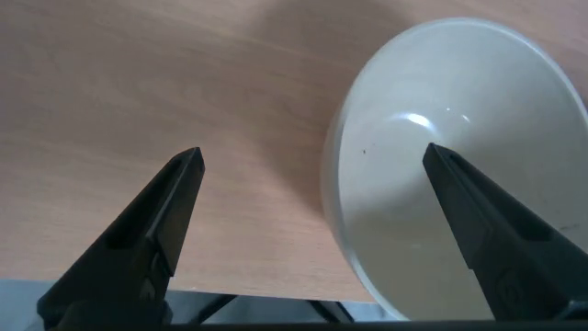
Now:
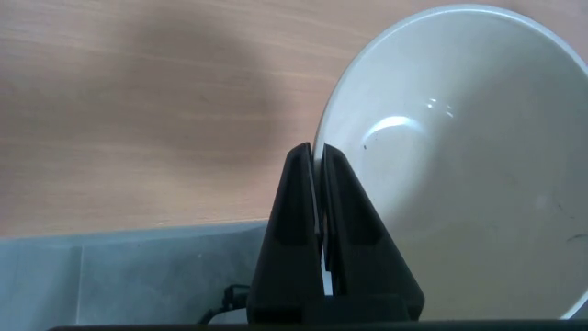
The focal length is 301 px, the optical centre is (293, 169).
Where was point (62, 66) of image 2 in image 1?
[97, 32]
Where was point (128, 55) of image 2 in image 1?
[191, 26]
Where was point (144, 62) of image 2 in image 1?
[213, 39]
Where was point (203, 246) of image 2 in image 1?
hidden
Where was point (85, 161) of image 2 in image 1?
[109, 179]
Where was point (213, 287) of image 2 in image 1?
hidden
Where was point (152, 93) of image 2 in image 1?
[215, 89]
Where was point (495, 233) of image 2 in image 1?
out of view
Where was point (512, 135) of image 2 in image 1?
out of view
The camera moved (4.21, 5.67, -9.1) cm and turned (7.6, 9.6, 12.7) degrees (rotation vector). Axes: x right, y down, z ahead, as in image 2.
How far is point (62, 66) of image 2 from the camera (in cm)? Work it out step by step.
Same point in image 1: (97, 32)
Lens distortion: small
Without the rotation = (97, 32) rotated by (-7.6, -9.6, -12.7) degrees = (2, 117)
Shift in x = 2 − 62 = -60 px
Pixels from centre = 2 − 293 = -291 px
Depth = (focal length × move right − pixels from centre × move ahead) ÷ shift = (301 × 4.21 − (-291) × (-9.1)) ÷ (-60) = (1267.21 − 2648.1) ÷ (-60) = -1380.89 ÷ (-60) = 23.0 cm
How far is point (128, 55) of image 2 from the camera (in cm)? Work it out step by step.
Same point in image 1: (191, 26)
Lens distortion: small
Without the rotation = (191, 26) rotated by (-7.6, -9.6, -12.7) degrees = (111, 94)
Shift in y = 94 − 55 = 39 px
Pixels from centre = 94 − 169 = -75 px
Depth = (focal length × move down − pixels from centre × move ahead) ÷ shift = (301 × 5.67 − (-75) × (-9.1)) ÷ 39 = (1706.67 − 682.5) ÷ 39 = 1024.17 ÷ 39 = 26.3 cm
